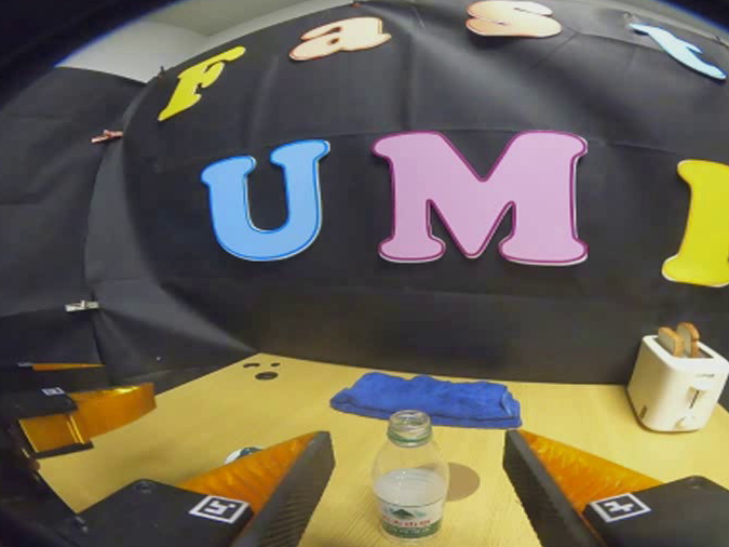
In this image, the depth of the folded blue cloth at (x=428, y=398) is roughly 58.5 centimeters.
The depth of the white toaster at (x=677, y=383) is 30.9 centimeters.
The camera depth at point (x=598, y=219) is 47.0 centimeters.
